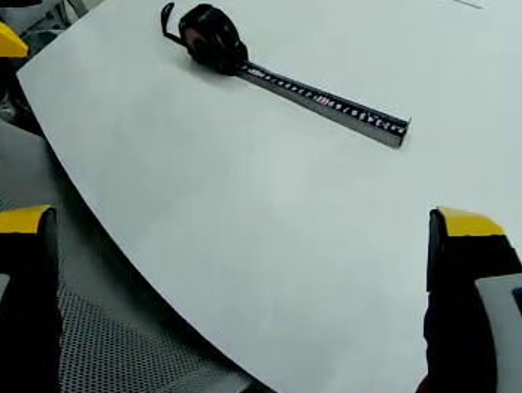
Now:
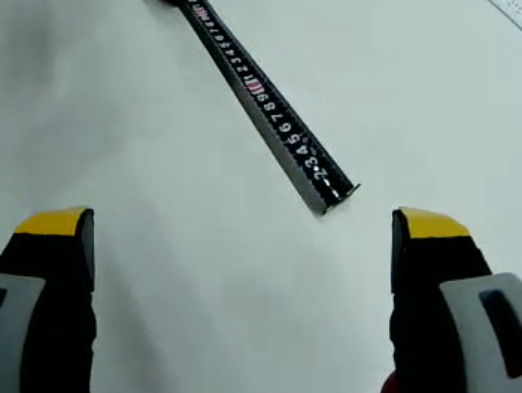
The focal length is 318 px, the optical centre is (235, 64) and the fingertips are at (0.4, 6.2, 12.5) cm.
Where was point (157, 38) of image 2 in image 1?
[234, 100]
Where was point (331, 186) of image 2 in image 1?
[398, 126]
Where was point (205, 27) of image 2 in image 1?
[266, 81]
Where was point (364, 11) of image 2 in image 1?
[355, 34]
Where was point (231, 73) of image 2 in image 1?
[304, 100]
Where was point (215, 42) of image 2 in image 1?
[280, 87]
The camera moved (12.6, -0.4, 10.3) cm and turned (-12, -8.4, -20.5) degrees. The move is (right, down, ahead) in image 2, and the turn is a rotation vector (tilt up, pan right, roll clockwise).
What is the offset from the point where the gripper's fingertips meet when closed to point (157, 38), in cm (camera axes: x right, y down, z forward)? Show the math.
In image 1: (234, 100)
Lens distortion: small
Without the rotation = (234, 100) rotated by (12, 8.4, 20.5) degrees = (279, 40)
Shift in x = 279 − 157 = 122 px
Pixels from centre = 279 − 235 = 44 px
Depth = (focal length × move right − pixels from centre × move ahead) ÷ shift = (318 × 12.6 − 44 × 10.3) ÷ 122 = (4006.8 − 453.2) ÷ 122 = 3553.6 ÷ 122 = 29.1 cm
Right of the camera ≈ -7.3 cm
Down from the camera ≈ -2.5 cm
Offset = (right, down, depth) − fingertips = (-7.3, -2.5, 29.1) − (0.4, 6.2, 12.5) = (-7.7, -8.7, 16.6) cm
Between the fingers? no
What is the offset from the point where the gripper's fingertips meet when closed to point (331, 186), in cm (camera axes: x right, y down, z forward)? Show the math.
In image 1: (398, 126)
Lens distortion: too large to triangulate
Depth ≈ 17.3 cm
Right of the camera ≈ 5.7 cm
Down from the camera ≈ 7.2 cm
Offset = (right, down, depth) − fingertips = (5.7, 7.2, 17.3) − (0.4, 6.2, 12.5) = (5.3, 1.0, 4.8) cm
Between the fingers? no
